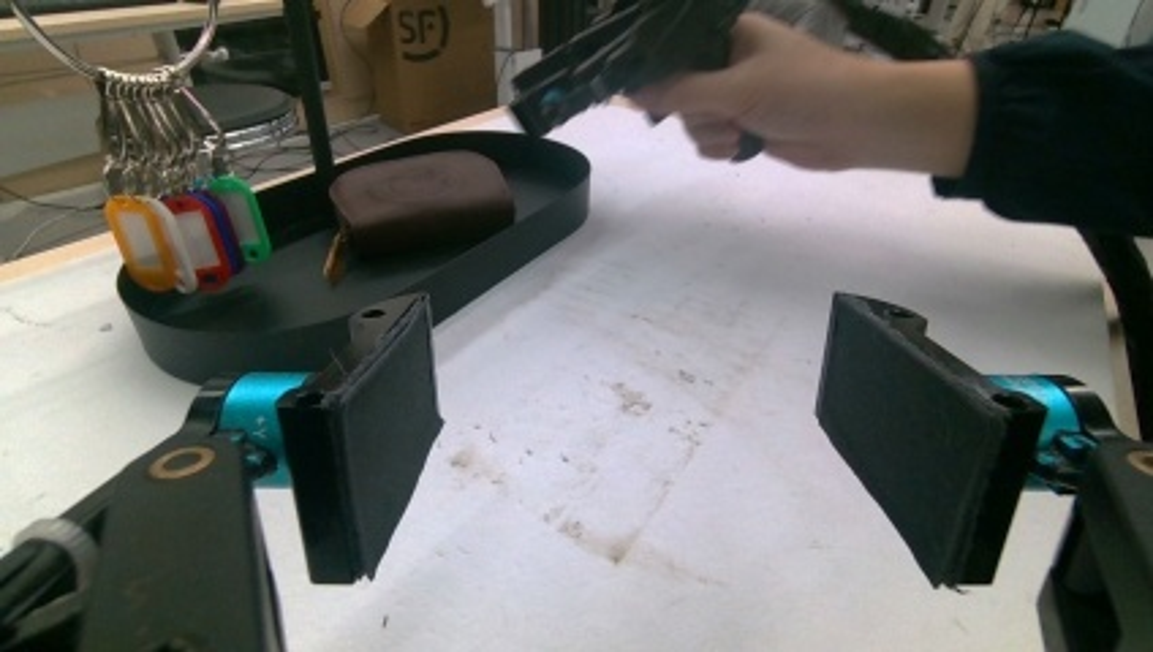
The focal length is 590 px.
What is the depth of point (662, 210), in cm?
41.8
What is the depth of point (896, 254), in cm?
37.4
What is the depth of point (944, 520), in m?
0.075
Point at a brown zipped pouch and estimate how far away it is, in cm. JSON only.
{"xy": [422, 199], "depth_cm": 35.3}
